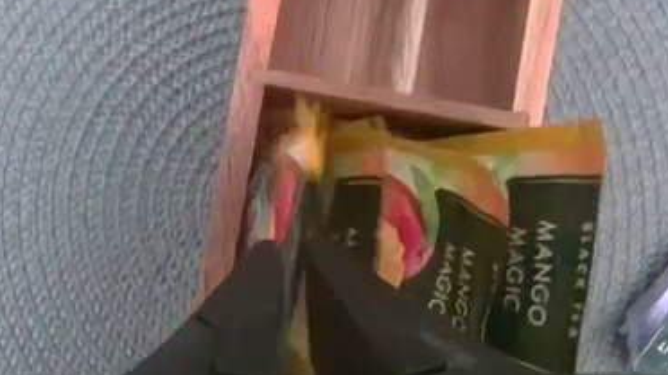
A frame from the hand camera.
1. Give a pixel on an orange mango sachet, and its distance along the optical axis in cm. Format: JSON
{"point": [483, 244], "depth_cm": 14}
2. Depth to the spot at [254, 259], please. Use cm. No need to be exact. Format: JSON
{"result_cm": 9}
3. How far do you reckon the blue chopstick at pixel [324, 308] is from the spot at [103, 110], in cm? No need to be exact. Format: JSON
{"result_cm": null}
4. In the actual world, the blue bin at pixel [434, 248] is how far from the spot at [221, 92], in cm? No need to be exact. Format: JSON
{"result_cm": null}
